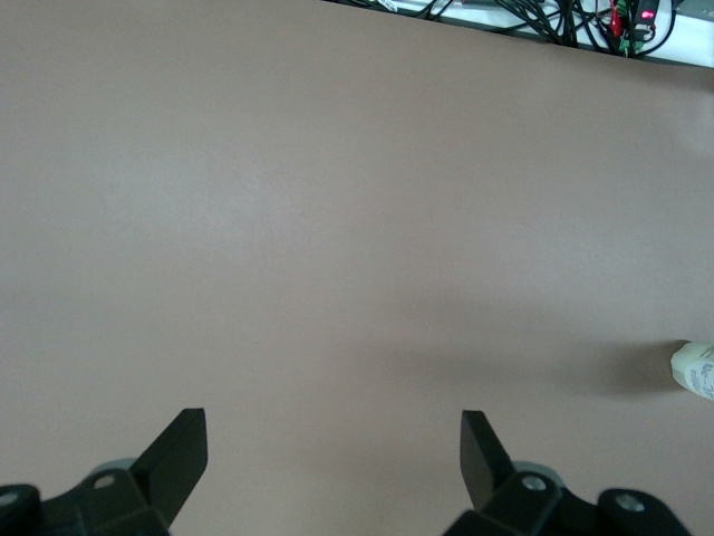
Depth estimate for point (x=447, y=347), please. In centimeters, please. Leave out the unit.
62.5

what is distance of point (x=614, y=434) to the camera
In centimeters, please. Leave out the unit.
63.9

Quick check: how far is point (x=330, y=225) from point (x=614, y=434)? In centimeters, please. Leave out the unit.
52.3

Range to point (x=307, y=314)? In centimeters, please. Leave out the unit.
61.7

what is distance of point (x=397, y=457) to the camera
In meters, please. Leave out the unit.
0.633

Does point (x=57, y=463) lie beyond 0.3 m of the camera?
Yes

